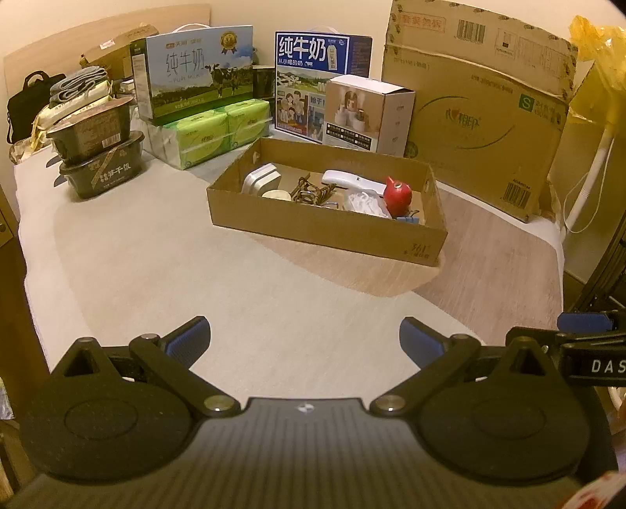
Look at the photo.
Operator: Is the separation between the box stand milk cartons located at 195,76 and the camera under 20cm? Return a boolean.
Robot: False
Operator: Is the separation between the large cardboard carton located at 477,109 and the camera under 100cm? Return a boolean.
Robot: True
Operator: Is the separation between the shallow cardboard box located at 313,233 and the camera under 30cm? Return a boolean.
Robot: False
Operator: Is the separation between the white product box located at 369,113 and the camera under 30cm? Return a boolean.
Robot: False
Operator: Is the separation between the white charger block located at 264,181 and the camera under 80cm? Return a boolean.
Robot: True
